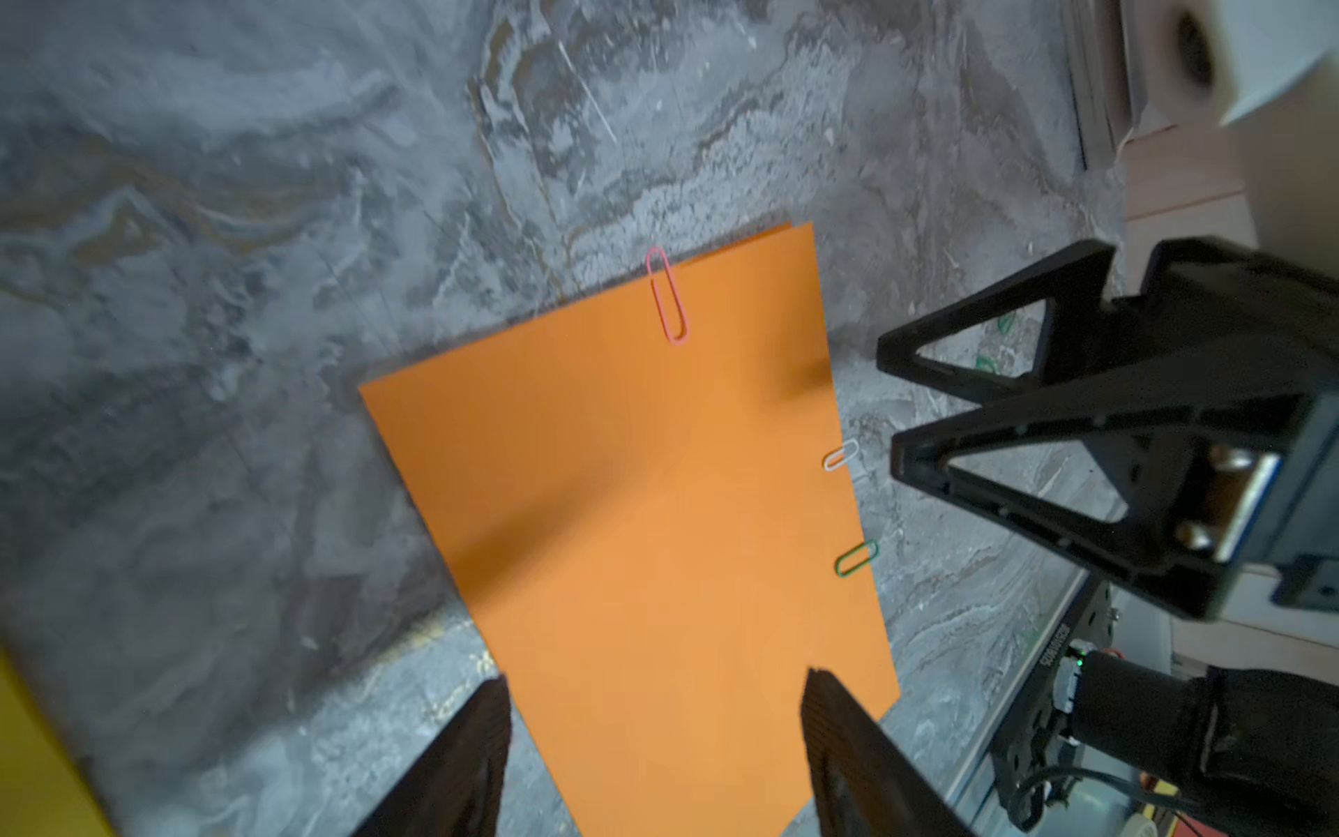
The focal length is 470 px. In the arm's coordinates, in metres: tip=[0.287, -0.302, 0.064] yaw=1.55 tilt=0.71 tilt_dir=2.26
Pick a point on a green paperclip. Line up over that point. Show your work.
Green paperclip: at (856, 559)
Going straight down, the gripper lands at: (566, 610)
Gap right in the image ≈ 0.136 m
Gap up in the image ≈ -0.007 m (measured parallel to the ground, though from here the point appears above the landing spot)
Image right, in the arm's axes = (cos(yaw), sin(yaw)) = (cos(1.55), sin(1.55)) = (0.021, 1.000)
Image up, in the arm's axes = (-sin(yaw), cos(yaw)) = (-1.000, 0.021)
Move = gap right · image right + gap up · image up = 0.136 · (0.021, 1.000) + (-0.007) · (-1.000, 0.021) = (0.010, 0.136) m
Goal = tip + move = (0.287, -0.302) + (0.010, 0.136) = (0.297, -0.166) m
Distance to move = √(0.010² + 0.136²) = 0.136 m
Already lined up (within 0.02 m)? 0.136 ≥ 0.02, so no
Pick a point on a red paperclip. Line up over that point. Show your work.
Red paperclip: at (667, 294)
Going straight down, the gripper lands at: (566, 610)
Gap right in the image ≈ 0.033 m
Gap up in the image ≈ 0.089 m
Image right, in the arm's axes = (cos(yaw), sin(yaw)) = (cos(1.55), sin(1.55)) = (0.021, 1.000)
Image up, in the arm's axes = (-sin(yaw), cos(yaw)) = (-1.000, 0.021)
Move = gap right · image right + gap up · image up = 0.033 · (0.021, 1.000) + 0.089 · (-1.000, 0.021) = (-0.088, 0.035) m
Goal = tip + move = (0.287, -0.302) + (-0.088, 0.035) = (0.199, -0.267) m
Distance to move = √((-0.088)² + 0.035²) = 0.095 m
Already lined up (within 0.02 m)? 0.095 ≥ 0.02, so no
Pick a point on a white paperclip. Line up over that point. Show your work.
White paperclip: at (841, 455)
Going straight down, the gripper lands at: (566, 610)
Gap right in the image ≈ 0.122 m
Gap up in the image ≈ 0.037 m
Image right, in the arm's axes = (cos(yaw), sin(yaw)) = (cos(1.55), sin(1.55)) = (0.021, 1.000)
Image up, in the arm's axes = (-sin(yaw), cos(yaw)) = (-1.000, 0.021)
Move = gap right · image right + gap up · image up = 0.122 · (0.021, 1.000) + 0.037 · (-1.000, 0.021) = (-0.034, 0.123) m
Goal = tip + move = (0.287, -0.302) + (-0.034, 0.123) = (0.253, -0.179) m
Distance to move = √((-0.034)² + 0.123²) = 0.128 m
Already lined up (within 0.02 m)? 0.128 ≥ 0.02, so no
